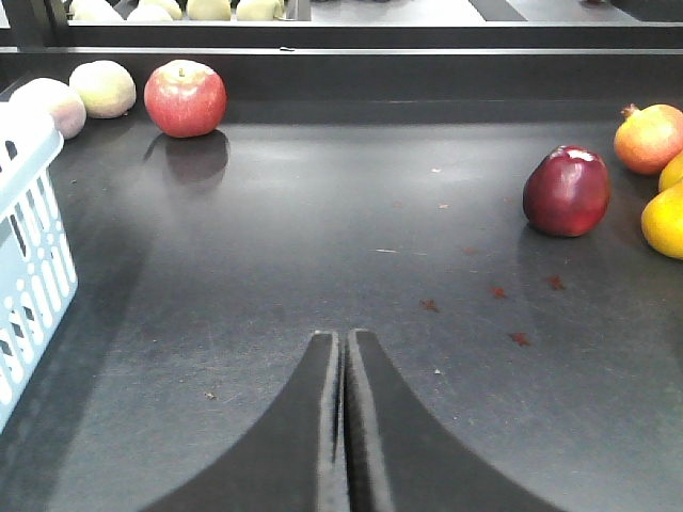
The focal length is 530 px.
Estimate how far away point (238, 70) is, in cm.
77.7
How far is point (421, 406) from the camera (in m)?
0.084
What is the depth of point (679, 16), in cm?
113.6
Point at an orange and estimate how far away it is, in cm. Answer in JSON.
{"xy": [664, 219], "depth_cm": 48.9}
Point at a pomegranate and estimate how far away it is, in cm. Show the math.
Location: (651, 140)
Endpoints: (648, 107), (648, 174)
Apparent span = 174 - 107 = 67 px
Real span ≈ 7.6 cm
Distance from the camera = focal length · real span / apparent span = 530 · 7.6 / 67 = 60.1 cm
